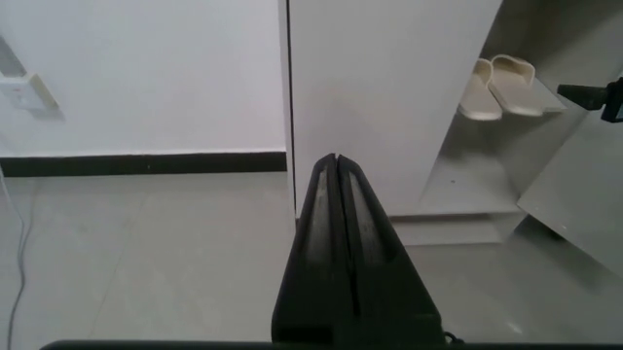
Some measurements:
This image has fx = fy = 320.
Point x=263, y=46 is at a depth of 60.9 cm.
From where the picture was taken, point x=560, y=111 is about 51.9 cm away.
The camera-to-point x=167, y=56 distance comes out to 61.8 cm.
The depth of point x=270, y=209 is 78.1 cm.
